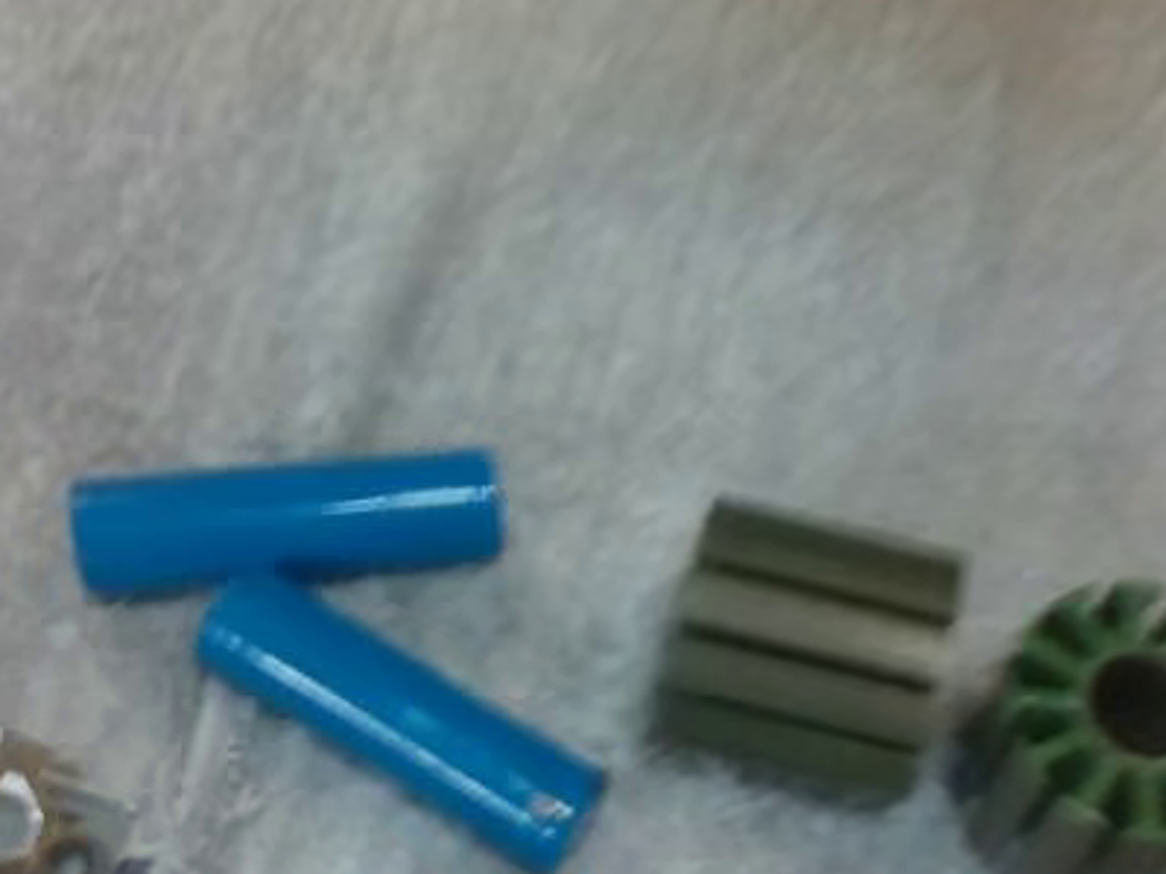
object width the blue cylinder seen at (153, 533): 17 millimeters.
